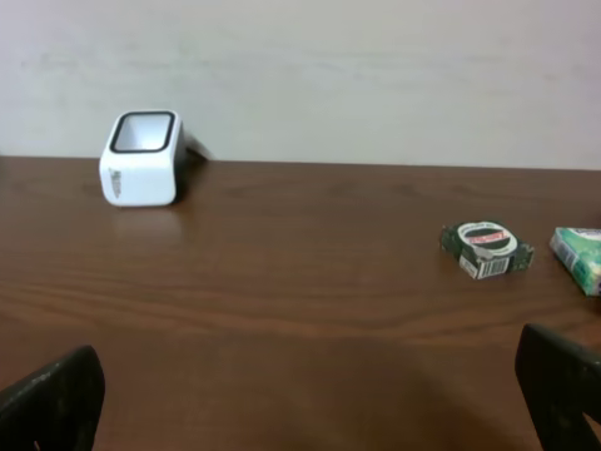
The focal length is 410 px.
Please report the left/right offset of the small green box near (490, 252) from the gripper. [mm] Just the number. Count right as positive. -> 177
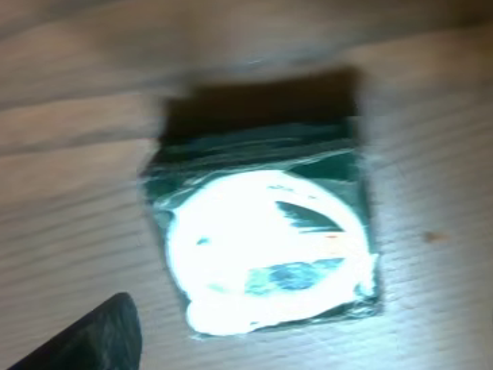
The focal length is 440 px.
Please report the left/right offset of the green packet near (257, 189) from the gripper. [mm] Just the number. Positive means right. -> -13
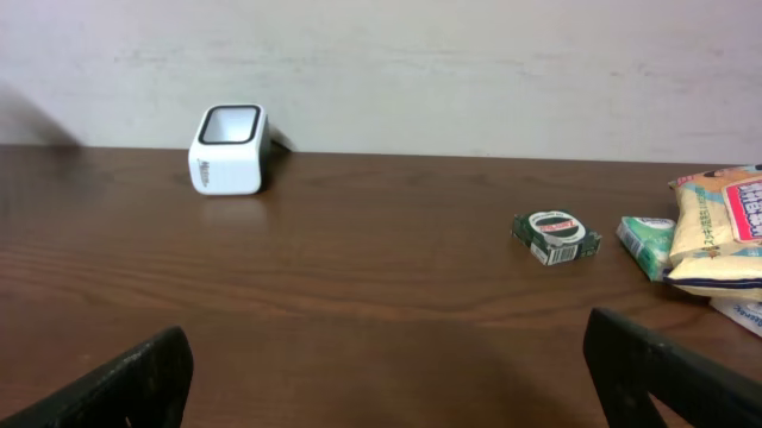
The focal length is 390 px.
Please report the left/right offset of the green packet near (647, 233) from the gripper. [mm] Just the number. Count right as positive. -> 264
